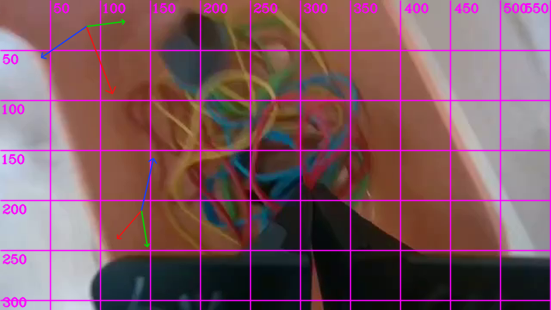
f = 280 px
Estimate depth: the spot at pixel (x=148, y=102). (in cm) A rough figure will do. 17 cm
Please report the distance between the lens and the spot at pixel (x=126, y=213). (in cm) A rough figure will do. 14 cm
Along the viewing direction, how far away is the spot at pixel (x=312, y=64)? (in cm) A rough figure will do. 16 cm
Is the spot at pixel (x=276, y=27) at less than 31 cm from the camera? Yes
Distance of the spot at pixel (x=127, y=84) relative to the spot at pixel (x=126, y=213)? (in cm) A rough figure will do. 8 cm
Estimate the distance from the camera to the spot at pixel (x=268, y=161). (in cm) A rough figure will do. 15 cm
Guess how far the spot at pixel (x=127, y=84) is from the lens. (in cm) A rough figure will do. 17 cm
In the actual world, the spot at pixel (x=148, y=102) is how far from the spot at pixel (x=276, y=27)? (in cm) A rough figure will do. 9 cm
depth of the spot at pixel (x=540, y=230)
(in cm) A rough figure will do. 15 cm
